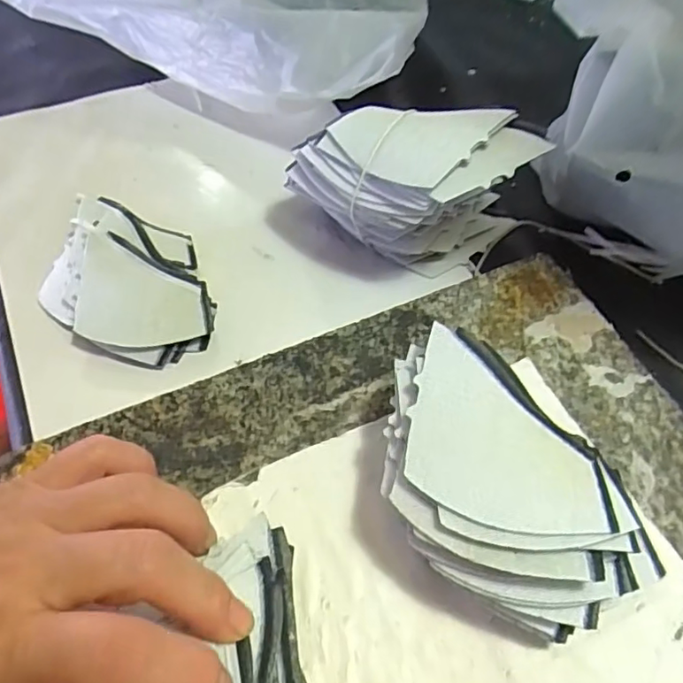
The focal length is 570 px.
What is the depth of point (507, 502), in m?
0.20
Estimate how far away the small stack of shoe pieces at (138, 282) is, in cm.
33.9
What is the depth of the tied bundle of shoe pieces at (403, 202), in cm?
32.4
